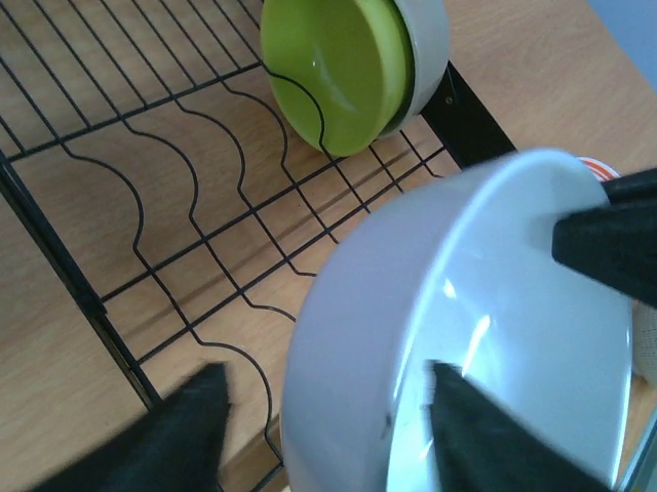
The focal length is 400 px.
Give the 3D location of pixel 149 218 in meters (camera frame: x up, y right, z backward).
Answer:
(0.015, -0.110, -0.249)

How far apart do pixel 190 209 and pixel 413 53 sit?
164 mm

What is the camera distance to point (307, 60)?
293 millimetres

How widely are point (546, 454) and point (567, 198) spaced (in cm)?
7.0

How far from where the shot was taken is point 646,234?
3.63 inches

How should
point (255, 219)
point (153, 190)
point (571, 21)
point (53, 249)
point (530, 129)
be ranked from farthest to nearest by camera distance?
1. point (571, 21)
2. point (530, 129)
3. point (255, 219)
4. point (153, 190)
5. point (53, 249)

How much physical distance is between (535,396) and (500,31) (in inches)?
17.65

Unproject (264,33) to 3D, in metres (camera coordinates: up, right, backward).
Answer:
(0.145, -0.042, -0.276)

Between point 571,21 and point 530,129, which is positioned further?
point 571,21

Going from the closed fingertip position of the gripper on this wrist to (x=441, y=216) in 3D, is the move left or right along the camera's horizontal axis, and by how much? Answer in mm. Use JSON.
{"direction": "right", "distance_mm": 20}

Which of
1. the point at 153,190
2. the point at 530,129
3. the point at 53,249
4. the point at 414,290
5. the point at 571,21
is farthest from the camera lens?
the point at 571,21

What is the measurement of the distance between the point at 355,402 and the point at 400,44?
21.0cm

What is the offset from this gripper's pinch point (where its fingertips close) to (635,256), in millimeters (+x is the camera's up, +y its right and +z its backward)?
(30, 75, -1)

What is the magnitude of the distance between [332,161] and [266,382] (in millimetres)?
164

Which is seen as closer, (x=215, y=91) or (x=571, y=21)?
(x=215, y=91)

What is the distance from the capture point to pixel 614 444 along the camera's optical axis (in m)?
0.123

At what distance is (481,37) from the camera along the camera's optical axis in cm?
43.4

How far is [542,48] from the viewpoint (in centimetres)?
47.3

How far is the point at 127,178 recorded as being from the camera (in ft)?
0.816

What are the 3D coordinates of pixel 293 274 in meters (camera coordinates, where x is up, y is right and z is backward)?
(-0.021, -0.022, -0.274)

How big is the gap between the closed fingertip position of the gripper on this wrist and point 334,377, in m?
0.028

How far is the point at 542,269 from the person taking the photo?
12.6cm

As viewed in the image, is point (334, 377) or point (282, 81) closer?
point (334, 377)

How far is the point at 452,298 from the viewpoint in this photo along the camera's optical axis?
0.136 meters

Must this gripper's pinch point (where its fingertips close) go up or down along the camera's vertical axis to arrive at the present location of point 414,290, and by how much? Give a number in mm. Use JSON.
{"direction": "up", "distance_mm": 26}

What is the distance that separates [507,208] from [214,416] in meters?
0.090

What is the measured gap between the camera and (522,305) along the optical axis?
0.135 meters
